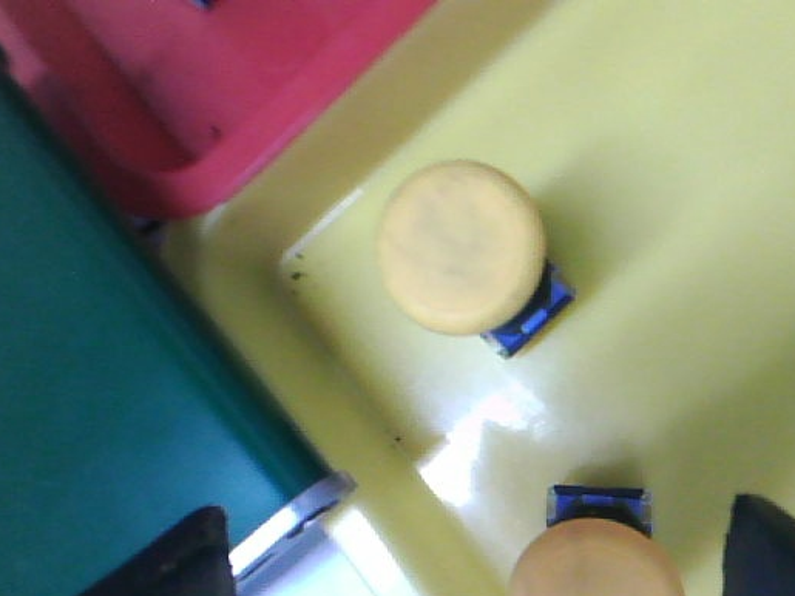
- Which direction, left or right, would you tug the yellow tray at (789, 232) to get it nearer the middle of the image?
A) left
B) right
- A
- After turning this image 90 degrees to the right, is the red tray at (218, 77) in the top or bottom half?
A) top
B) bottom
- A
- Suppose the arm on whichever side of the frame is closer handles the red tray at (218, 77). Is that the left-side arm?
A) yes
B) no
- A
